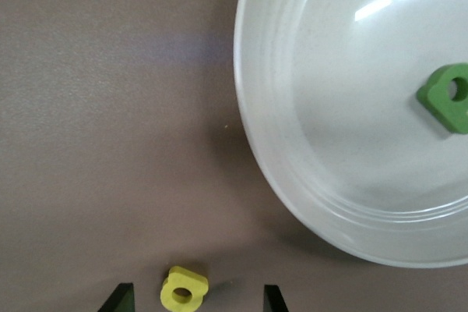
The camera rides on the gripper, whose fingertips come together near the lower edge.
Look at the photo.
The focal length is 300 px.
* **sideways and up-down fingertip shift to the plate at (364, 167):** Right by 9 cm, then up by 7 cm
